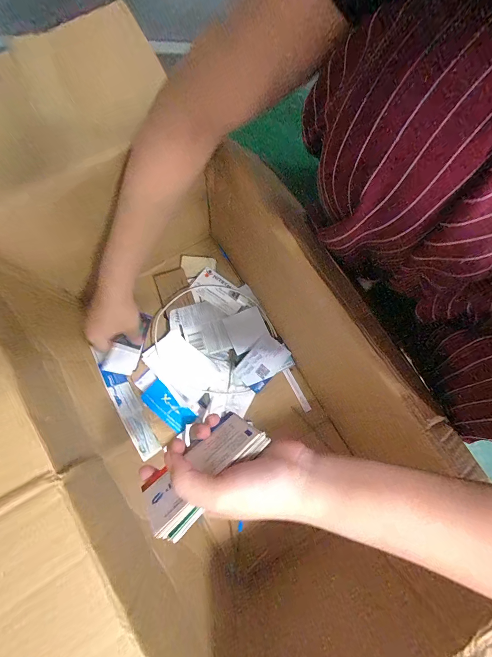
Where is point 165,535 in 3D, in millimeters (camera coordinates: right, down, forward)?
(-49, 127, 182)

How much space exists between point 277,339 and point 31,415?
0.341 metres

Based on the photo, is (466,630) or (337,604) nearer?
(466,630)

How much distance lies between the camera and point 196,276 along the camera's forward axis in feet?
1.673

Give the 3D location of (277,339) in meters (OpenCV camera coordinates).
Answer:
(0.053, 0.018, 0.495)

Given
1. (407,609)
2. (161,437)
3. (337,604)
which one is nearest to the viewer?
(407,609)

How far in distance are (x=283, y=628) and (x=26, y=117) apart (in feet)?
1.901

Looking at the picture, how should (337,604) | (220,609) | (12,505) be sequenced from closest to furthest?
(12,505)
(337,604)
(220,609)

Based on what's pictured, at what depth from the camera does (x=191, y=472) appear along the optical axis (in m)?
0.188

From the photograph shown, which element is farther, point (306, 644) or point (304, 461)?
point (306, 644)

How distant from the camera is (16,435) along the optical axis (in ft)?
0.804

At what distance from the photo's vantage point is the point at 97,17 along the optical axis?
279 mm

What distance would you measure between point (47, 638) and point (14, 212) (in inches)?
14.04

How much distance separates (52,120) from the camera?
0.300 m

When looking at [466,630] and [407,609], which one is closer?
[466,630]

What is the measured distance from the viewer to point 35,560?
223 millimetres

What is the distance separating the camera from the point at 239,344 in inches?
19.18

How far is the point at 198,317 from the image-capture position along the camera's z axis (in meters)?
0.488

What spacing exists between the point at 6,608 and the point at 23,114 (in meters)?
0.414

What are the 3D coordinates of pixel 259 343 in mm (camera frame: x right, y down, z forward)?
(22, 25, 490)

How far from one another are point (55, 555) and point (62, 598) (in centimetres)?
2.9

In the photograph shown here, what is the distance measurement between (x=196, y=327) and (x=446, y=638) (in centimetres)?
42.7

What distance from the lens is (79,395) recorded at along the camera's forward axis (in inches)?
14.76
